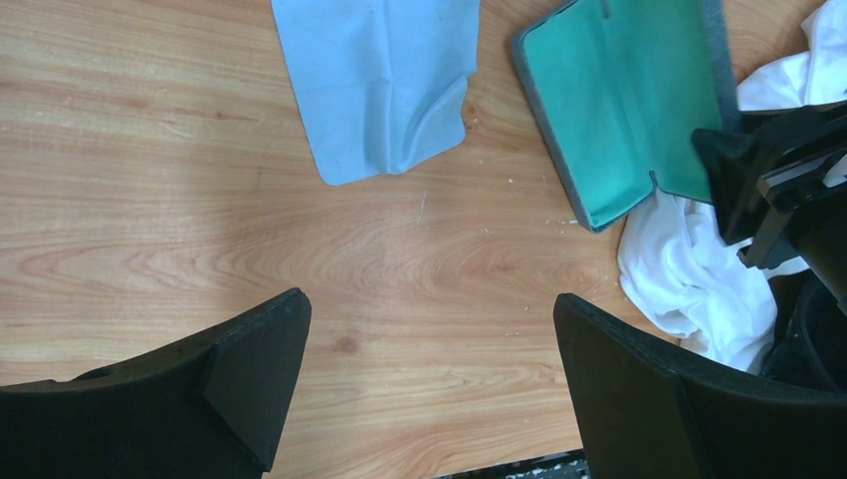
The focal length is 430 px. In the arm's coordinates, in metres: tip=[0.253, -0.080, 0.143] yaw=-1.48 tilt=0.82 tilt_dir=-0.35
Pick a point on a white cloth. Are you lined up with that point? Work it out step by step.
White cloth: at (704, 298)
Where the gripper would land if lowered straight down: (342, 241)
Error right in the picture ≈ 0.321 m
Error up in the picture ≈ -0.062 m
Picture right, in the arm's axes = (cos(yaw), sin(yaw)) = (cos(-1.48), sin(-1.48)) = (0.091, -0.996)
Picture up, in the arm's axes = (-sin(yaw), cos(yaw)) = (0.996, 0.091)
Move = error right × picture right + error up × picture up = 0.321 × (0.091, -0.996) + (-0.062) × (0.996, 0.091) = (-0.033, -0.325) m
Target = tip + move = (0.253, -0.080) + (-0.033, -0.325) = (0.220, -0.405) m
Length of the move = √((-0.033)² + (-0.325)²) = 0.327 m
Lined up (within 0.02 m)? 0.327 ≥ 0.02, so no
